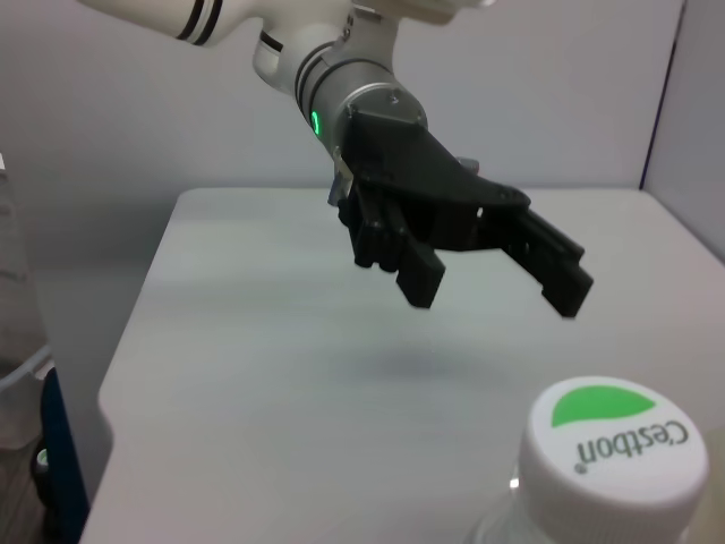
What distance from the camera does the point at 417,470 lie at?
1.516 ft

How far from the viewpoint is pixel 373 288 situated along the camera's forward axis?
0.664 m

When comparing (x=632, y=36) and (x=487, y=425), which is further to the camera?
(x=632, y=36)

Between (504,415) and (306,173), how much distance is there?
455mm

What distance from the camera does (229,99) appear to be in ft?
2.635

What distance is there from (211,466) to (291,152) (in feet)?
1.560

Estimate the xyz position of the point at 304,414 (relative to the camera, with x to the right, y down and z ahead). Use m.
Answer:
(-0.049, 0.104, 0.506)

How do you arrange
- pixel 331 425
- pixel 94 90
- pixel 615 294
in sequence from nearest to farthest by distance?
pixel 331 425, pixel 615 294, pixel 94 90

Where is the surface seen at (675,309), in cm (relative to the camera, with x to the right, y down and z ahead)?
(28.7, 3.4, 65.1)

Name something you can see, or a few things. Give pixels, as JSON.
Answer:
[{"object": "bottle cap", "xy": [617, 455]}]

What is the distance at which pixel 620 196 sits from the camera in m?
0.878

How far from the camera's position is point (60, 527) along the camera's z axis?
1.240 meters

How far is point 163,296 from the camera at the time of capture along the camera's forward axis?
2.096 feet

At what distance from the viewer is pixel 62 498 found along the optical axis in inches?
46.28

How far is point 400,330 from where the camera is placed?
1.983 feet

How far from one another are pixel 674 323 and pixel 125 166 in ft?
2.086

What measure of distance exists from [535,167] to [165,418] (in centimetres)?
58.2

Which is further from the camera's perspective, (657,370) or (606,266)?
(606,266)
